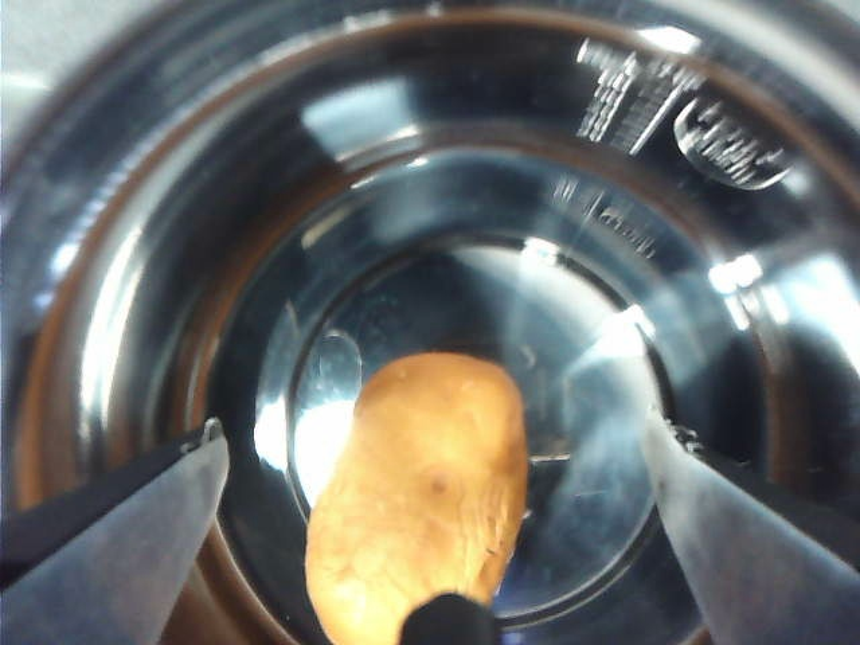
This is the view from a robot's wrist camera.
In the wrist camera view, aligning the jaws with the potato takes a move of 0.2 in to the left and 0.7 in down.
